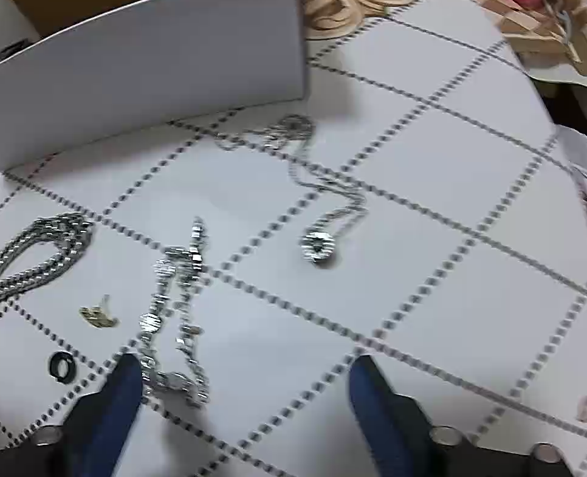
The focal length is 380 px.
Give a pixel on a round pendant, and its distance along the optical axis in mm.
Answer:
(318,247), 143 mm

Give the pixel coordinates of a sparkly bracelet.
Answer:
(175, 326)

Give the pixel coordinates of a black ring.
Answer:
[63,368]

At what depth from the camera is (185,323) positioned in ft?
0.45

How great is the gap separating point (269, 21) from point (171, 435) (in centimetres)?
15.9

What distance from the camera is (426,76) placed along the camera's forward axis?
17.2cm

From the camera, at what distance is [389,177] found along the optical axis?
153 millimetres

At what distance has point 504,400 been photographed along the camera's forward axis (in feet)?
0.39

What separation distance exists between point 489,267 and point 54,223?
195 millimetres

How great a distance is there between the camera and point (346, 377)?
0.417 feet

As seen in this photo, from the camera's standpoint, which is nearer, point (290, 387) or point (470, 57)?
point (290, 387)

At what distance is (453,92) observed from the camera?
0.550 ft

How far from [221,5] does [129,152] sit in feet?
0.28

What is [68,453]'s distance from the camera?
0.198 feet

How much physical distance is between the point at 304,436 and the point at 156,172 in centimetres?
12.6

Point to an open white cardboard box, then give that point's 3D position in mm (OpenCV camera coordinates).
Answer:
(139, 64), at (-59, -71, 129)

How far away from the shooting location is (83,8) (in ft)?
0.62

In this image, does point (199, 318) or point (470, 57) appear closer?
point (199, 318)

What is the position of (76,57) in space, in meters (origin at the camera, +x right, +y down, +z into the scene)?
(-0.081, -0.072, 0.115)

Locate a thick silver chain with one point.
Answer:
(36, 259)

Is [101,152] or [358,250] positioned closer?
[358,250]

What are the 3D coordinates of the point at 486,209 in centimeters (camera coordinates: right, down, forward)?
(8.3, -1.3, 14.6)
